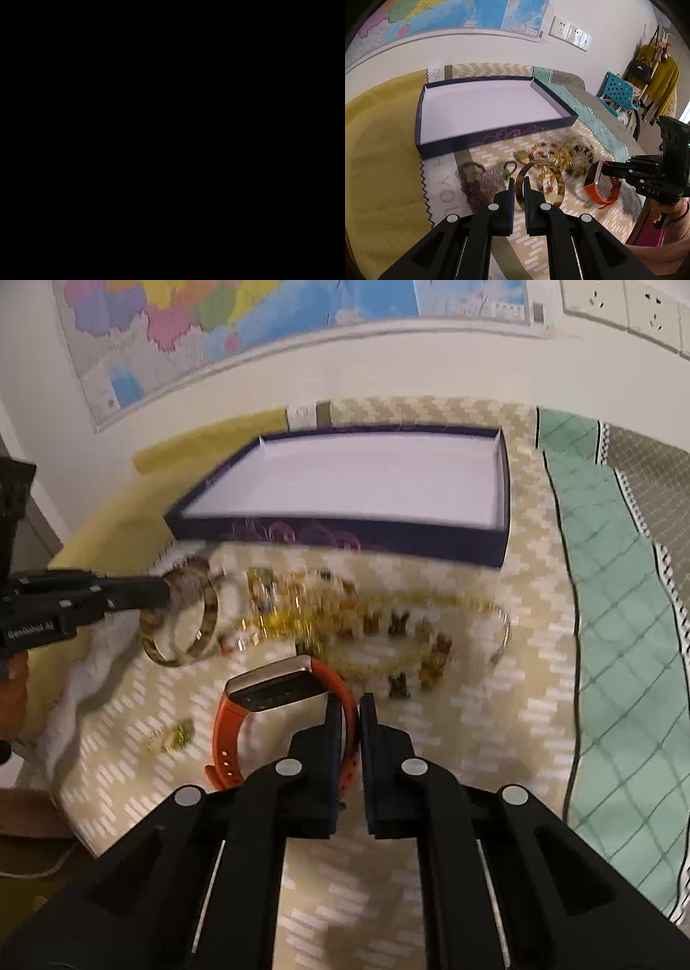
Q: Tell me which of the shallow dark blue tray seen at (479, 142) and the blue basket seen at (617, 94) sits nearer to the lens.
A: the shallow dark blue tray
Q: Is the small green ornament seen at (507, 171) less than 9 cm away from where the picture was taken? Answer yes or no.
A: no
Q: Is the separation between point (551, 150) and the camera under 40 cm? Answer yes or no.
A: yes
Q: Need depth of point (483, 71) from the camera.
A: about 33 cm
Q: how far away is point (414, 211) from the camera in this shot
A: about 10 cm
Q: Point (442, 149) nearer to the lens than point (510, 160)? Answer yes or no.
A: yes
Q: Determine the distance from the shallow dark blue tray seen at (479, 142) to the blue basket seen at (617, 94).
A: about 91 cm
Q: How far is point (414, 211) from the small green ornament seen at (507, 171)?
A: about 13 cm
